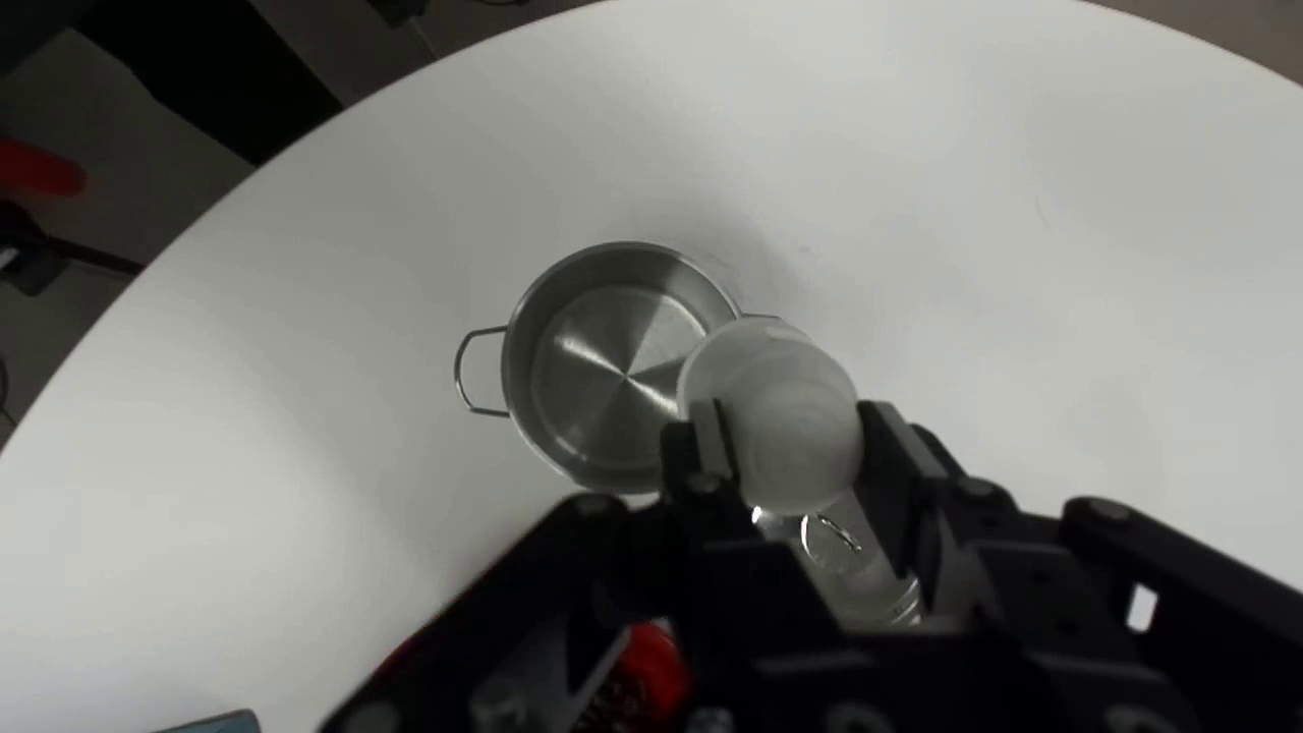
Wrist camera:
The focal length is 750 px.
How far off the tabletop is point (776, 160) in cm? Its height is 0.0 cm.
